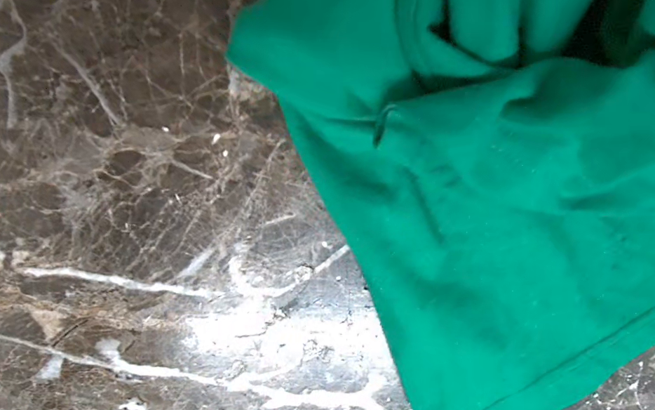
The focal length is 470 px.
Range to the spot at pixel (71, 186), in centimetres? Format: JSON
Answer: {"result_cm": 19.5}
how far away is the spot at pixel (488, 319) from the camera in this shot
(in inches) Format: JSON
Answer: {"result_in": 9.0}
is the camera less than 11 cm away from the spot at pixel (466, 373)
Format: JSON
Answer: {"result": false}
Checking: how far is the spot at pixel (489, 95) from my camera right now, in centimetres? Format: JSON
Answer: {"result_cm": 16.6}
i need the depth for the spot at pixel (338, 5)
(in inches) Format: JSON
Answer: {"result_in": 6.5}
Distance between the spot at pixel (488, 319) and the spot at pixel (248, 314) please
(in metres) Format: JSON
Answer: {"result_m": 0.117}
